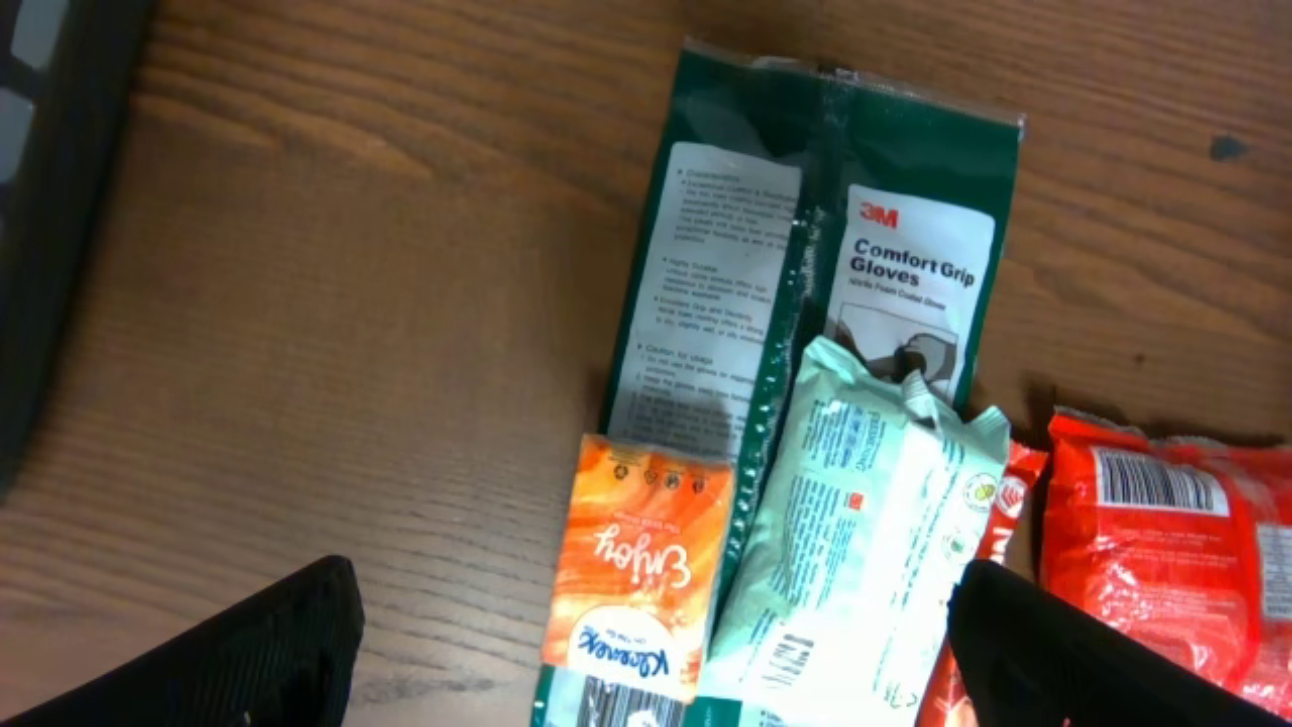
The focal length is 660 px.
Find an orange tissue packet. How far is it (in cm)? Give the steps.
Pixel: (649, 522)
Opposite edges: (616, 684), (662, 450)
Size in pixels = √((662 - 616)² + (684 - 450)²) = 238 px
Physical size ≈ 7.5 cm
Depth = focal length · physical size / size in pixels = 660 · 7.5 / 238 = 20.8 cm
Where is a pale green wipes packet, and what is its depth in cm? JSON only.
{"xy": [885, 473], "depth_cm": 21.5}
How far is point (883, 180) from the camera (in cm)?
25.1
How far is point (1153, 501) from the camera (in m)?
0.220
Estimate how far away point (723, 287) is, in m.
0.244
